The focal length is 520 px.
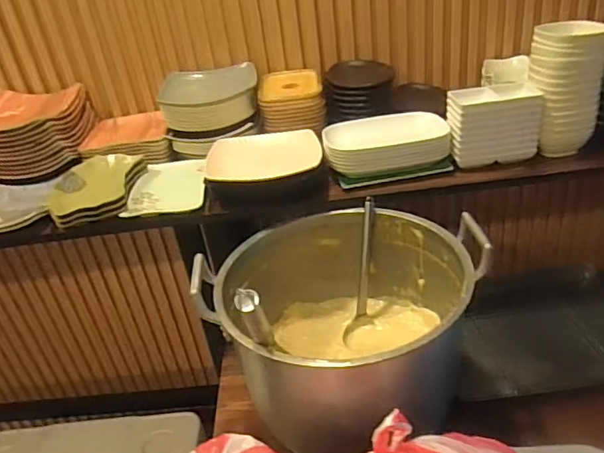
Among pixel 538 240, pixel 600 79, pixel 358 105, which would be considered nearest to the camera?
pixel 600 79

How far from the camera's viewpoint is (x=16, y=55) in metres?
1.148

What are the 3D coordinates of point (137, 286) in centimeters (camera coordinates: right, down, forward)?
(-28.6, 10.4, 89.5)

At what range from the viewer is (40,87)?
1.178 meters

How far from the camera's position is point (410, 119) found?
0.971 metres

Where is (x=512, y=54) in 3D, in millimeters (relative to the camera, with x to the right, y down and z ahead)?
(474, -388, 1158)

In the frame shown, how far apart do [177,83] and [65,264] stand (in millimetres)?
412

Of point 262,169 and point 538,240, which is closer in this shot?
point 262,169

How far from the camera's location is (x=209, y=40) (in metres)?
1.145

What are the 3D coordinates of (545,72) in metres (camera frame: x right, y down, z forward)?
(0.405, -0.256, 0.859)

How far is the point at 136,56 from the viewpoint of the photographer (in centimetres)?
116.8

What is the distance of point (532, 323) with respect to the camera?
3.189 feet

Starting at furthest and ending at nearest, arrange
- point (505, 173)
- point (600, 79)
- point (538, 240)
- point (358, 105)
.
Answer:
point (538, 240)
point (358, 105)
point (505, 173)
point (600, 79)

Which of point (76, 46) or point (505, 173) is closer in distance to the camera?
point (505, 173)

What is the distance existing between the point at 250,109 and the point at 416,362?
59.2 cm

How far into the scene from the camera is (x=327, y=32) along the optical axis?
1144 millimetres

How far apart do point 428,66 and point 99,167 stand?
29.45 inches

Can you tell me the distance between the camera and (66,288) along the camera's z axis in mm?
892

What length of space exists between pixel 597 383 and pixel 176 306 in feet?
2.468

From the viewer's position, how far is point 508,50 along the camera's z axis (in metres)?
1.156

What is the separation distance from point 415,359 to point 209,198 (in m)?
0.456

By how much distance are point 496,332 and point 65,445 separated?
1052mm

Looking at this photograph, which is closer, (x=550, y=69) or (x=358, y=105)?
(x=550, y=69)
